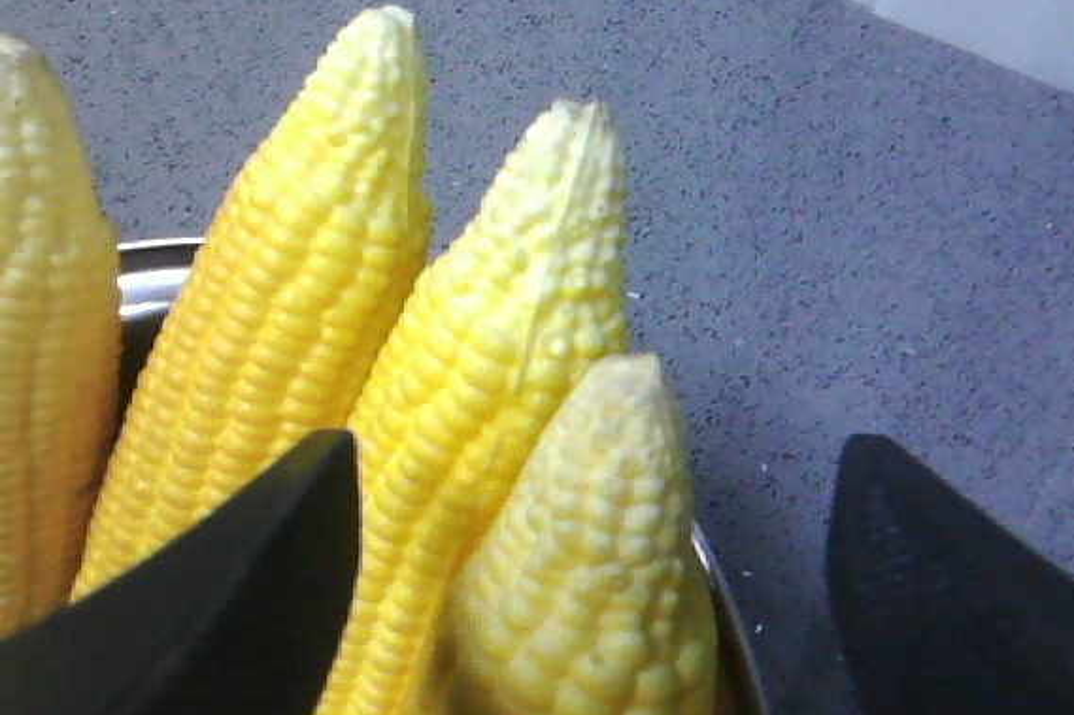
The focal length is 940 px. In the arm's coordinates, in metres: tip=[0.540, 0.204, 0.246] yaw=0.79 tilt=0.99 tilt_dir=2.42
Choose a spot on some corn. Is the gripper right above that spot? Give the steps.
Corn: at (308, 265)
Spot straight below the gripper: (603, 502)
Gap right in the image: about -0.051 m
Gap up in the image: about 0.049 m
Image right, in the arm's axes = (cos(yaw), sin(yaw)) = (cos(0.79), sin(0.79)) = (0.704, 0.710)
Image up, in the arm's axes = (-sin(yaw), cos(yaw)) = (-0.710, 0.704)
Move = gap right * image right + gap up * image up = -0.051 * (0.704, 0.710) + 0.049 * (-0.710, 0.704) = (-0.071, -0.002) m
Target = tip + move = (0.540, 0.204) + (-0.071, -0.002) = (0.469, 0.202) m
Length of the move = sqrt((-0.071)^2 + (-0.002)^2) = 0.071 m
Lined up (within 0.02 m)? 0.071 >= 0.02, so no
